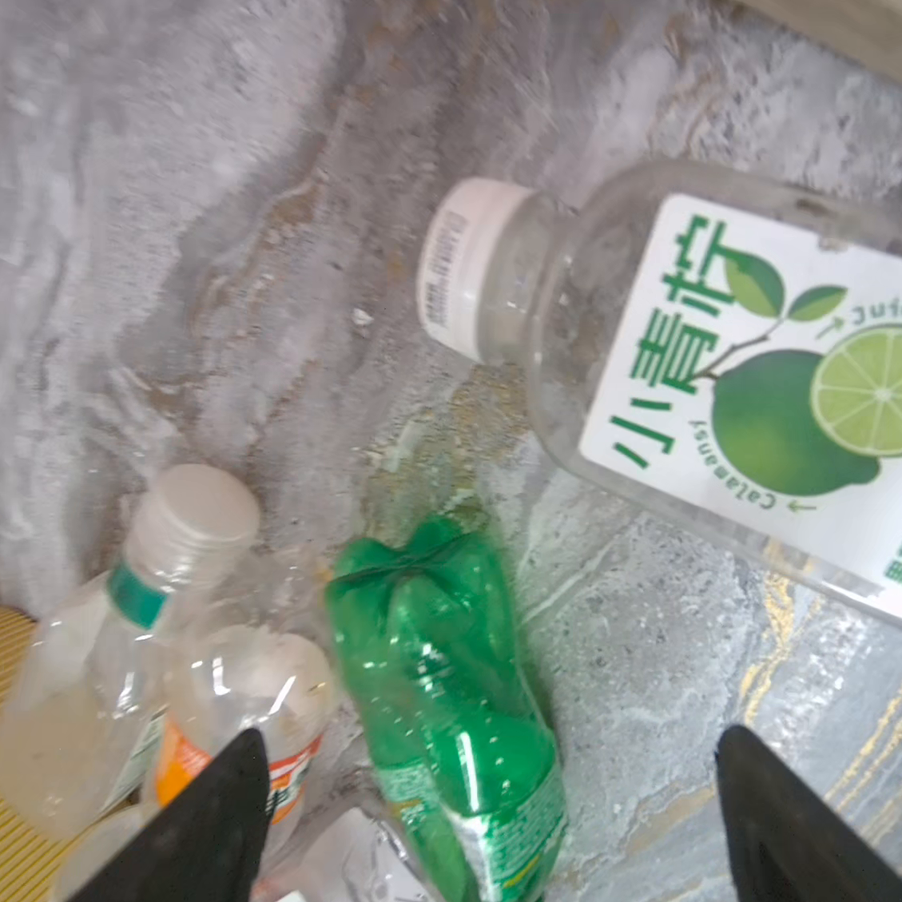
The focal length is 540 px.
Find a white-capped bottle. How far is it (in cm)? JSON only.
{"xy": [77, 729], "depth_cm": 21.1}
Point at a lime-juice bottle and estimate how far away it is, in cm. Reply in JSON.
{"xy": [461, 742], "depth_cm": 15.2}
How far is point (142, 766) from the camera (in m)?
0.23
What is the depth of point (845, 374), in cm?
9.6
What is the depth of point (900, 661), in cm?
14.2
